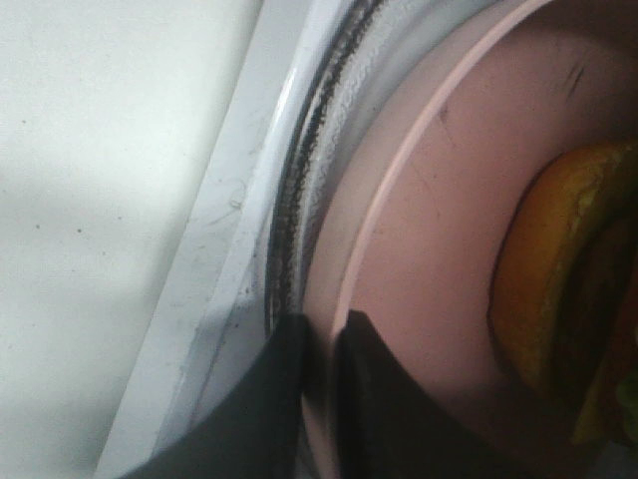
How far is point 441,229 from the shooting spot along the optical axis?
0.15 m

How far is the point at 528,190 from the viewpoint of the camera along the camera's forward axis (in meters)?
0.16

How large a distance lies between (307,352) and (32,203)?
9.5cm

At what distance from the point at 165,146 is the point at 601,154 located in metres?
0.13

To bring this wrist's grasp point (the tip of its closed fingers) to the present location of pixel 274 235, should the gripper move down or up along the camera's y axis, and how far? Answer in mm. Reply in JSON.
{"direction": "up", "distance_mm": 27}

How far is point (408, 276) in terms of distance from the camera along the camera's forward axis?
0.15 meters

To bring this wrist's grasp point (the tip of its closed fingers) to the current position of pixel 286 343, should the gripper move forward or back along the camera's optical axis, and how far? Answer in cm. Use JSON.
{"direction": "back", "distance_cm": 2.2}

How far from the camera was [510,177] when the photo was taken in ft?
0.51

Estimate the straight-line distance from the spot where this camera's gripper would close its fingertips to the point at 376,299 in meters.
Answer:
0.03

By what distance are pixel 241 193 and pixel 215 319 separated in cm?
3.5

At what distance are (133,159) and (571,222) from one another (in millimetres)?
135

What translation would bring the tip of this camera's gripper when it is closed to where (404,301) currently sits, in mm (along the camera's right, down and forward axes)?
(25, -7, 28)

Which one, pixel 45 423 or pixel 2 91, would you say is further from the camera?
pixel 45 423

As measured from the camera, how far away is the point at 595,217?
0.486 feet

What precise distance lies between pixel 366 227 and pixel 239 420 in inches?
1.73

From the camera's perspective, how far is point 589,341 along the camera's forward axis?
151 millimetres

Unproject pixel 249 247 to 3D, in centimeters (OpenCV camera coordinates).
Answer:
(-1.9, 0.8, 13.5)

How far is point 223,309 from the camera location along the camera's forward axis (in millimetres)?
135

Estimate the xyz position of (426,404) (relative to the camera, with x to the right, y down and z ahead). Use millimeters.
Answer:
(17, 29, 78)

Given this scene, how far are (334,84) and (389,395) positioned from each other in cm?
7.9

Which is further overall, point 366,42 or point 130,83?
point 130,83

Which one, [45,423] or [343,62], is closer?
[343,62]

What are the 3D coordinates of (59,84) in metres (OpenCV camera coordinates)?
(-0.074, -0.039, 0.143)

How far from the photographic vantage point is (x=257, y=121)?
0.445ft

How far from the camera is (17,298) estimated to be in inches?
5.90
